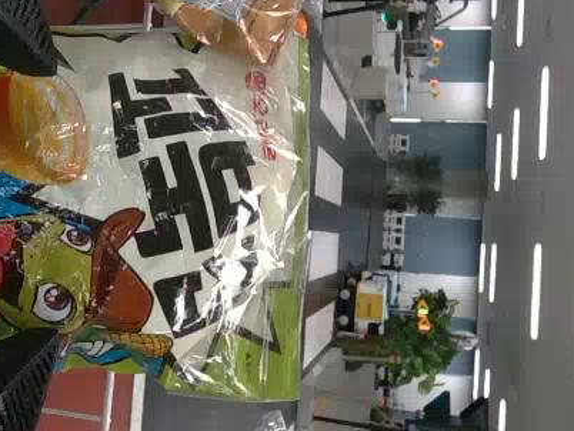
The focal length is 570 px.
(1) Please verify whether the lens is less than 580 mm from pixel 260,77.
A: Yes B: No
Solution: A: Yes
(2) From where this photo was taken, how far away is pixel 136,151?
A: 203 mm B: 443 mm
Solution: A: 203 mm
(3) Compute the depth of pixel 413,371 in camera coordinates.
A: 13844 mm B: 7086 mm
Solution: B: 7086 mm
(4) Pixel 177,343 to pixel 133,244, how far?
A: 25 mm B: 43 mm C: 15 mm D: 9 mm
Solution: B: 43 mm
